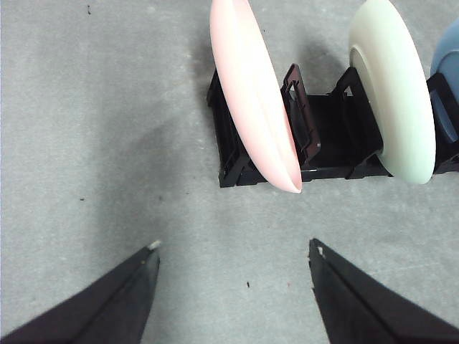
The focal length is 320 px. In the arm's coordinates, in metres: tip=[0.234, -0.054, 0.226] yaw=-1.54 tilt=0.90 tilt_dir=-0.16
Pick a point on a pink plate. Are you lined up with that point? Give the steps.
Pink plate: at (242, 61)
Spot straight below the gripper: (183, 313)
Gap right in the picture ≈ 0.013 m
Gap up in the picture ≈ 0.143 m
Picture right, in the arm's axes = (cos(yaw), sin(yaw)) = (cos(-1.54), sin(-1.54)) = (0.031, -1.000)
Picture up, in the arm's axes = (-sin(yaw), cos(yaw)) = (1.000, 0.031)
Move = gap right × picture right + gap up × picture up = 0.013 × (0.031, -1.000) + 0.143 × (1.000, 0.031) = (0.143, -0.009) m
Goal = tip + move = (0.234, -0.054) + (0.143, -0.009) = (0.377, -0.063) m
Length of the move = √(0.143² + (-0.009)²) = 0.143 m
Lined up (within 0.02 m)? 0.143 ≥ 0.02, so no
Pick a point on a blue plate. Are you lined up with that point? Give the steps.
Blue plate: at (445, 64)
Spot straight below the gripper: (183, 313)
Gap right in the picture ≈ 0.294 m
Gap up in the picture ≈ 0.283 m
Picture right, in the arm's axes = (cos(yaw), sin(yaw)) = (cos(-1.54), sin(-1.54)) = (0.031, -1.000)
Picture up, in the arm's axes = (-sin(yaw), cos(yaw)) = (1.000, 0.031)
Move = gap right × picture right + gap up × picture up = 0.294 × (0.031, -1.000) + 0.283 × (1.000, 0.031) = (0.292, -0.285) m
Goal = tip + move = (0.234, -0.054) + (0.292, -0.285) = (0.526, -0.339) m
Length of the move = √(0.292² + (-0.285)²) = 0.408 m
Lined up (within 0.02 m)? 0.408 ≥ 0.02, so no
